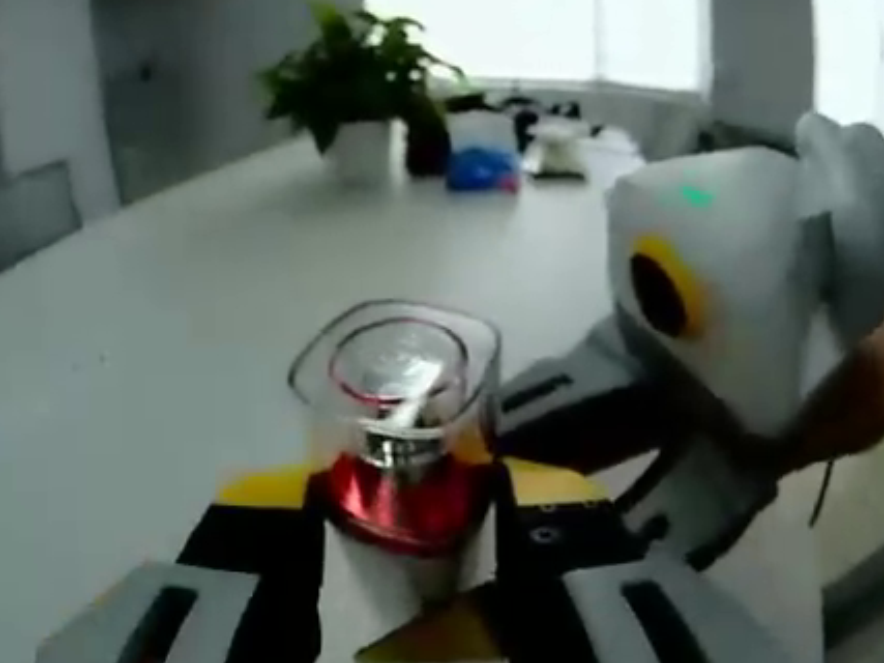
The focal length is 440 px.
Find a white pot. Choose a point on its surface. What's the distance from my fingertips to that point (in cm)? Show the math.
Where the fingertips would meet: pixel (386, 448), depth ≈ 12.4 cm
White pot: pixel (359, 156), depth ≈ 78.6 cm
Ahead = object depth − fingertip depth = 78.6 − 12.4 = 66.2 cm
Right of the fingertips ≈ -6.3 cm
Down from the fingertips ≈ -27.4 cm
Total distance = √(ahead² + right² + down²) = √(66.2² + (-6.3)² + (-27.4)²) = 71.9 cm
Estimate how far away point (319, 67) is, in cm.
73.8
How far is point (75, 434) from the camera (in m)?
0.273
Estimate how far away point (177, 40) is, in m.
2.266
